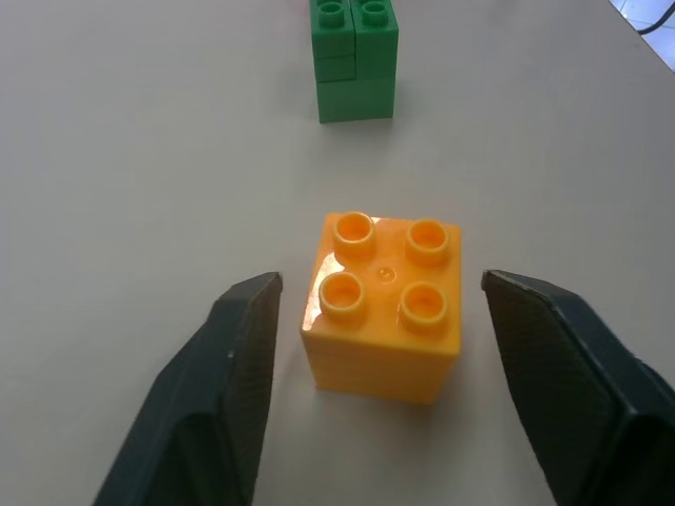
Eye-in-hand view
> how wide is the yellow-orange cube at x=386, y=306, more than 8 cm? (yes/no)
No.
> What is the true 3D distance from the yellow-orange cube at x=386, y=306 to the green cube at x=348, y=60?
10.3 cm or so.
